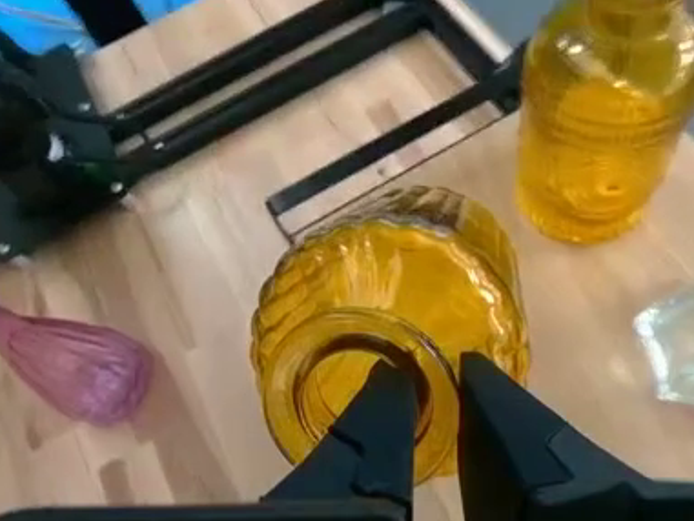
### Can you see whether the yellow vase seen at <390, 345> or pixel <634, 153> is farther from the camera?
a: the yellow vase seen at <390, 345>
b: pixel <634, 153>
b

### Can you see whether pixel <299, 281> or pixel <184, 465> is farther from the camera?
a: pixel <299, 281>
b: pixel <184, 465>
b

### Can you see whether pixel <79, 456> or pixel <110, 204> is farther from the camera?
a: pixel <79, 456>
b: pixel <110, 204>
b

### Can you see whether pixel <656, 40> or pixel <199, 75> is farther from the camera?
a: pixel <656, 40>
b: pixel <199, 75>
b

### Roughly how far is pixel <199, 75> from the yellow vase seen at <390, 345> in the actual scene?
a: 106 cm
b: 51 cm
b

